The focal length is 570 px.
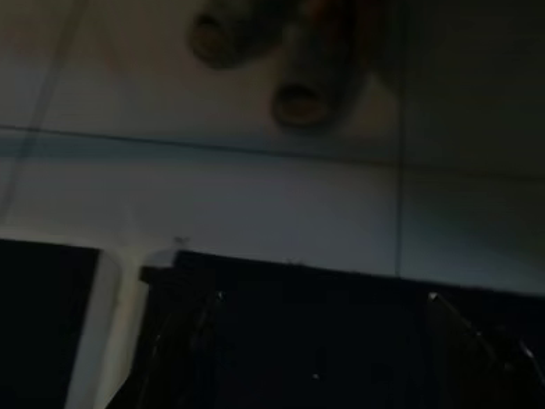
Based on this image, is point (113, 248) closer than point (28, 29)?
Yes

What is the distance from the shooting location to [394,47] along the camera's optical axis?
930mm

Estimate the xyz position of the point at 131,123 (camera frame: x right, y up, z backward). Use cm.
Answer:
(-21.0, 12.1, -85.8)

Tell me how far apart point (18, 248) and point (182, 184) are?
235 mm

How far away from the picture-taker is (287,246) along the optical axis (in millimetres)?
768

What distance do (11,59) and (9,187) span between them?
23.0cm

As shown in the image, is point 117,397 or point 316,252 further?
point 316,252

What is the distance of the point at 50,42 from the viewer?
925 mm

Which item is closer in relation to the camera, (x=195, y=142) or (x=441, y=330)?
(x=441, y=330)

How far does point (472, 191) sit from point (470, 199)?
14mm

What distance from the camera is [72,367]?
2.220 feet

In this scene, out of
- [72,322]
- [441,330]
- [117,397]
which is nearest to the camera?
[117,397]

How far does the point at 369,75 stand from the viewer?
0.904 meters

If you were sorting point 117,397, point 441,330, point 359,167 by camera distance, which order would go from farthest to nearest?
point 359,167 → point 441,330 → point 117,397

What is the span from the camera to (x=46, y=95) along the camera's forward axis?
2.885ft

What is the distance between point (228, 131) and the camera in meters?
0.855

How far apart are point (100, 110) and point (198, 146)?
162mm

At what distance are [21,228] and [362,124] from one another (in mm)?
510

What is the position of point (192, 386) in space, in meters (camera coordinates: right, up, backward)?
(-0.011, -0.025, -0.079)

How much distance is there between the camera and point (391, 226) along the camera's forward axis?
2.583ft

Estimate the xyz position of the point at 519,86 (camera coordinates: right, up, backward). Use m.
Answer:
(0.392, 0.186, -0.893)

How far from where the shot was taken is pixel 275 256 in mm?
760

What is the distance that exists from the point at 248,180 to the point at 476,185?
1.088 feet
